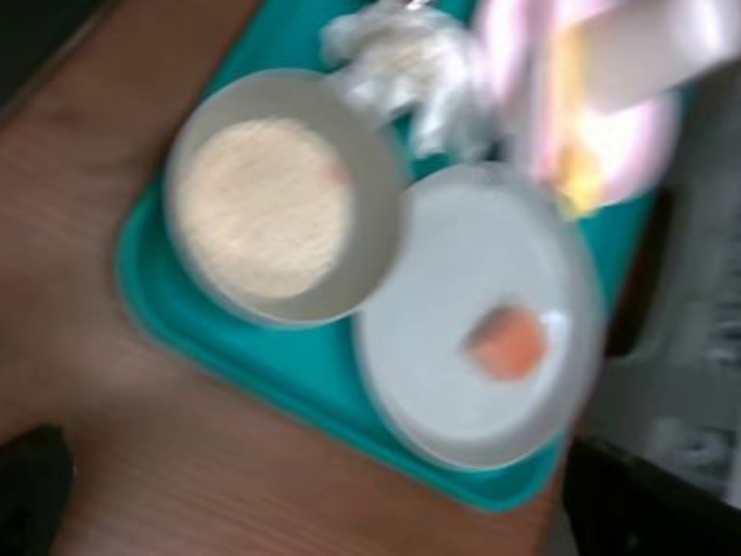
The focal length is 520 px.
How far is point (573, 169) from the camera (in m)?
0.345
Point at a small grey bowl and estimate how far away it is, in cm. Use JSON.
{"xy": [379, 220], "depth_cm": 28.0}
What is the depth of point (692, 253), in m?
0.370
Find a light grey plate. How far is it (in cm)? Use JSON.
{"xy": [446, 268], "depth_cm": 32.5}
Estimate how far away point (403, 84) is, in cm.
27.2
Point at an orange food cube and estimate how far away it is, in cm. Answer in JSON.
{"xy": [507, 343], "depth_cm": 31.5}
